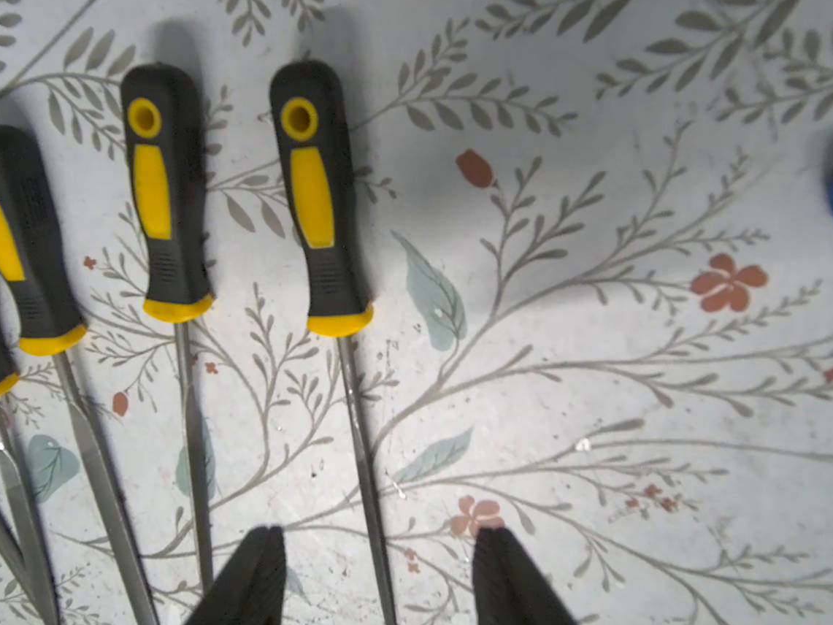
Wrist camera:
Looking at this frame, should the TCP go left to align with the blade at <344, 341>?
Yes.
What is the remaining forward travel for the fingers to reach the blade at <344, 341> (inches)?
Ignoring sideways offset, the blade at <344, 341> is ahead of the fingertips along the gripper's pointing direction by 1.9 inches.
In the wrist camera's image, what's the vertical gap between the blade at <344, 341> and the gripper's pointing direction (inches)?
In the end effector frame, the vertical misalignment between the approach axis and the blade at <344, 341> is 0.5 inches up.
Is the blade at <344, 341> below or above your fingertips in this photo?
The blade at <344, 341> appears above the fingertips in the photo.
